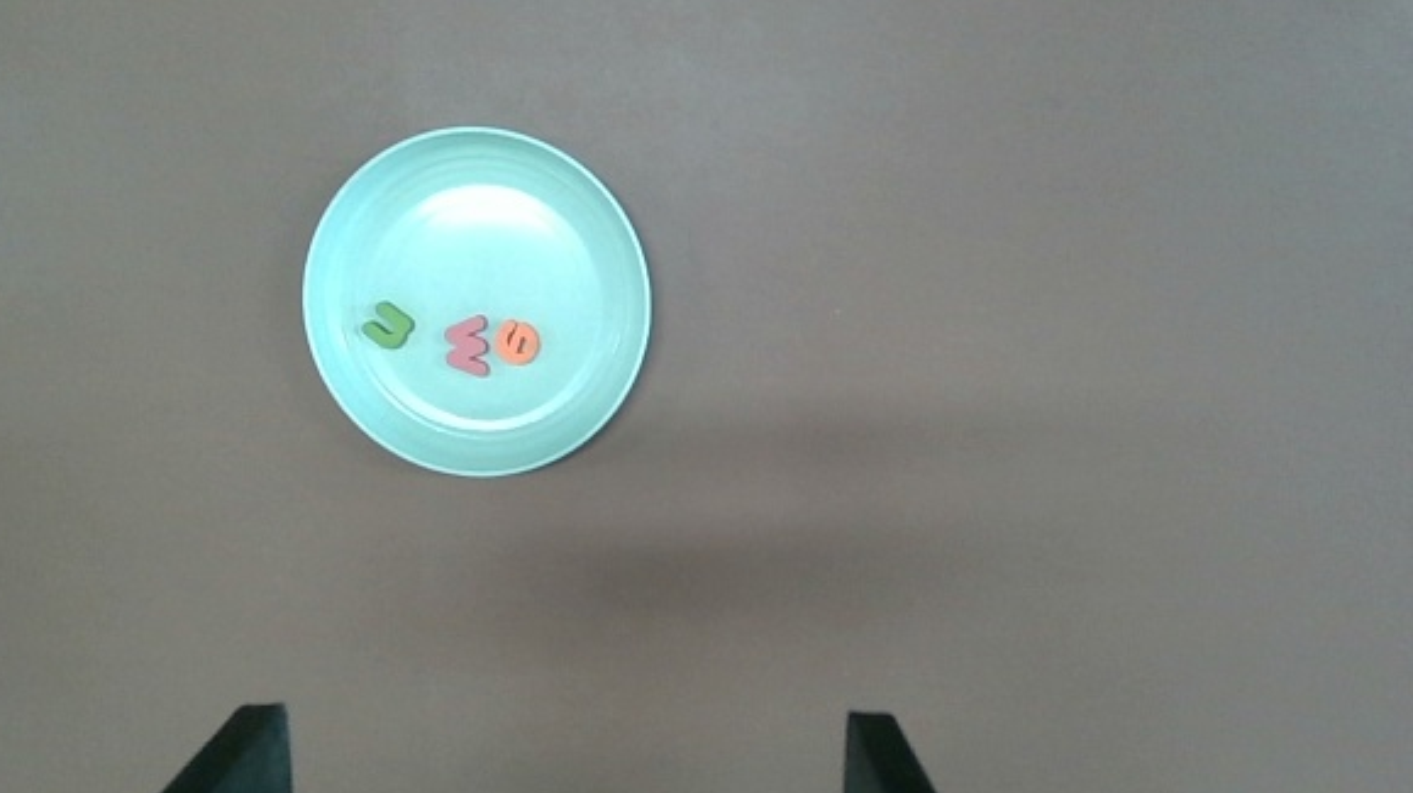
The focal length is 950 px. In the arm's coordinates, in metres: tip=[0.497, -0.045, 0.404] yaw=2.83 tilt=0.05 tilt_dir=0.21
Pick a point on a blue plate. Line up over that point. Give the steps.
Blue plate: pixel (477, 308)
Where the gripper would land: (641, 392)
Error right in the image ≈ -0.096 m
Error up in the image ≈ 0.051 m
Image right, in the arm's axes = (cos(yaw), sin(yaw)) = (cos(2.83), sin(2.83)) = (-0.952, 0.307)
Image up, in the arm's axes = (-sin(yaw), cos(yaw)) = (-0.307, -0.952)
Move = error right × image right + error up × image up = -0.096 × (-0.952, 0.307) + 0.051 × (-0.307, -0.952) = (0.076, -0.078) m
Goal = tip + move = (0.497, -0.045) + (0.076, -0.078) = (0.573, -0.123) m
Length of the move = √(0.076² + (-0.078)²) = 0.109 m
Lined up to begin with (within 0.02 m)? 0.109 ≥ 0.02, so no
